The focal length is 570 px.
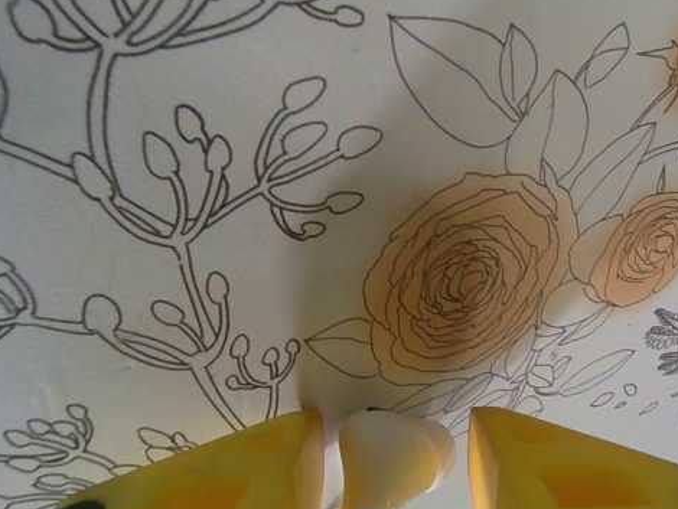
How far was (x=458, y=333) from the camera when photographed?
0.314ft

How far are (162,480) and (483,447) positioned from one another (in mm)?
43

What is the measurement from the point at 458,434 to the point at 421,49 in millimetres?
75

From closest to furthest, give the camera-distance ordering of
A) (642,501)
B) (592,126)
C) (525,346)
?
(642,501), (592,126), (525,346)

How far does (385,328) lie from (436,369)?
0.02 m

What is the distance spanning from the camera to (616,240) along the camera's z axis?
99 mm

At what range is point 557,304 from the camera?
0.10m

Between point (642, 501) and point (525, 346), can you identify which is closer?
point (642, 501)

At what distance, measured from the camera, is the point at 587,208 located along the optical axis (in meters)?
0.09

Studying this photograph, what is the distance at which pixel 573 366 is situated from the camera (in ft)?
0.38

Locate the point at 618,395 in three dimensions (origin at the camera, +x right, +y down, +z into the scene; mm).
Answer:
(65, 33, 127)

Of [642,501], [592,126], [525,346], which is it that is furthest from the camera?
[525,346]

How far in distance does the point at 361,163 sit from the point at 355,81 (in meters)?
0.01

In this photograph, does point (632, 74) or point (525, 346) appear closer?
point (632, 74)

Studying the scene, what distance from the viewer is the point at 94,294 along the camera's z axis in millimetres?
69

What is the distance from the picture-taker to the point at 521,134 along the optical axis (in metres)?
0.08

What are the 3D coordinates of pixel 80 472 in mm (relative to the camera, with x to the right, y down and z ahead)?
(-35, 30, 81)

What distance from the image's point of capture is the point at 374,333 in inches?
3.49

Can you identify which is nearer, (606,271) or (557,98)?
(557,98)

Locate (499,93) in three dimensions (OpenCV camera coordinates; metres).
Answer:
(0.022, -0.022, 0.074)

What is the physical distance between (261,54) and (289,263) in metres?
0.03

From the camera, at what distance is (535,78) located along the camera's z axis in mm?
75

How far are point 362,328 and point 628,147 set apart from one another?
2.08 inches
